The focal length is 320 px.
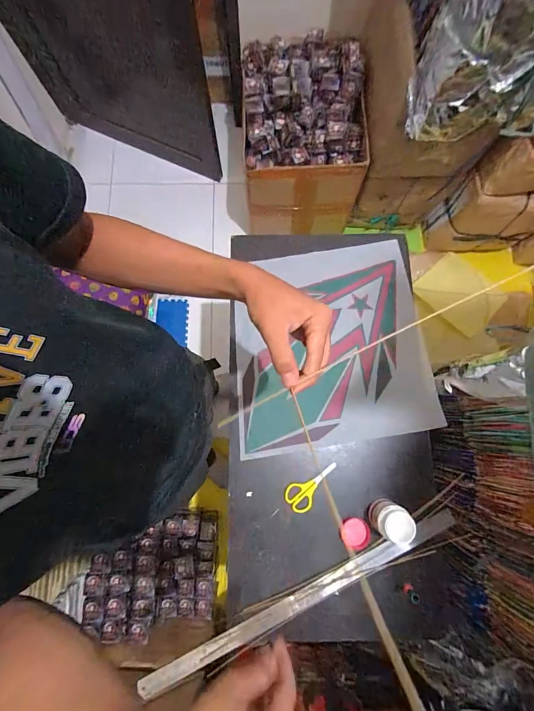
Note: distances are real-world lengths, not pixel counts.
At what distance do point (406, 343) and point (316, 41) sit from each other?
1.290 metres

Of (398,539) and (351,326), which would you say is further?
(351,326)

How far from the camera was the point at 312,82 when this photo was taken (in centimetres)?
116.6

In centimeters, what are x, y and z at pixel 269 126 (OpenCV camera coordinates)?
(0.8, -84.4, 118.7)

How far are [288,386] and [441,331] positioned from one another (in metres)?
1.265

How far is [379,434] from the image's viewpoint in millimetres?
638

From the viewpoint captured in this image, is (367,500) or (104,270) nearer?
(104,270)

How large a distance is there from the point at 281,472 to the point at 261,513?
84 millimetres

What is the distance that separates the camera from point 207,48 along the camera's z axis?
4.751ft

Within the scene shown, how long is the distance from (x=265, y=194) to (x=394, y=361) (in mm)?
923

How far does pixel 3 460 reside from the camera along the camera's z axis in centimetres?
19.8

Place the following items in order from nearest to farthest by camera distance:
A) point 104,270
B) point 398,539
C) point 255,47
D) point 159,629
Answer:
point 104,270 → point 398,539 → point 159,629 → point 255,47

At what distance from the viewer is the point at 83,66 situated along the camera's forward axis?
1396 mm

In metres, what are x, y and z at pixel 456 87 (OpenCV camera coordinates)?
(0.440, -0.622, 0.750)

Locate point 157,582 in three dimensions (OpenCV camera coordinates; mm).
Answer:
(-373, 777, 1102)

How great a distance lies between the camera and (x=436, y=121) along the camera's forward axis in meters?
0.829

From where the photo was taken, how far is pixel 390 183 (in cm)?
123.2

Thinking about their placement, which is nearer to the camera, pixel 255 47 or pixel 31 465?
pixel 31 465

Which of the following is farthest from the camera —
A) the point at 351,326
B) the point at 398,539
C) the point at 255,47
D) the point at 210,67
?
the point at 210,67

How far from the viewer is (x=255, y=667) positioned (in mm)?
326

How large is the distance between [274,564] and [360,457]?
0.253m

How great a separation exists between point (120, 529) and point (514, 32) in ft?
3.576

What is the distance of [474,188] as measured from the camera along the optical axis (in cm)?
118.5
